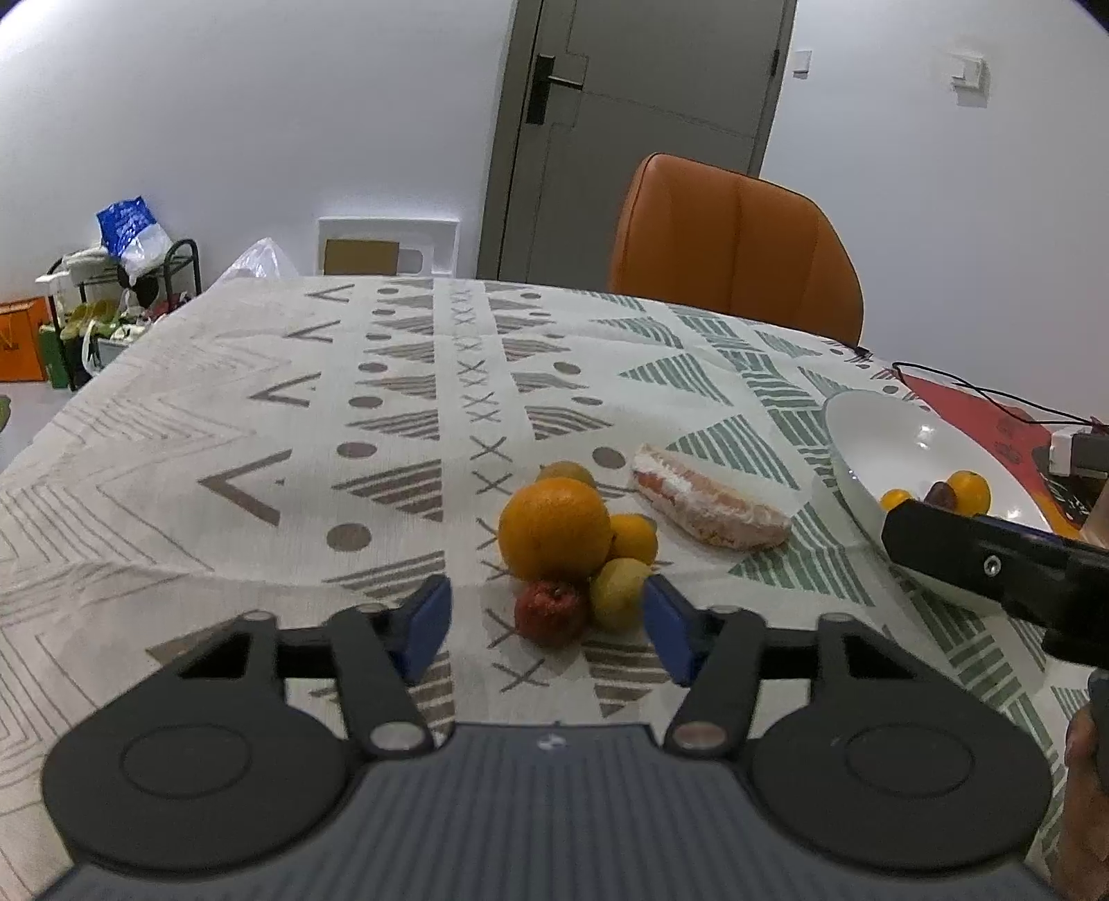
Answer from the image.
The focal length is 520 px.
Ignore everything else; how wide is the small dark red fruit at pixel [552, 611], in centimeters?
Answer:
2.5cm.
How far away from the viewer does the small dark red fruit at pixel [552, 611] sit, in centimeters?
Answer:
16.7cm.
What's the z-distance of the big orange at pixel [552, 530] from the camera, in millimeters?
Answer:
175mm.
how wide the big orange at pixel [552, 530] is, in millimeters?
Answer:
41mm.
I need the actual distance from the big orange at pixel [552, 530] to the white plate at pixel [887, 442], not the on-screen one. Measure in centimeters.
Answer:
27.7cm.
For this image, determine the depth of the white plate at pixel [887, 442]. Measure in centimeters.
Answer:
31.0cm.
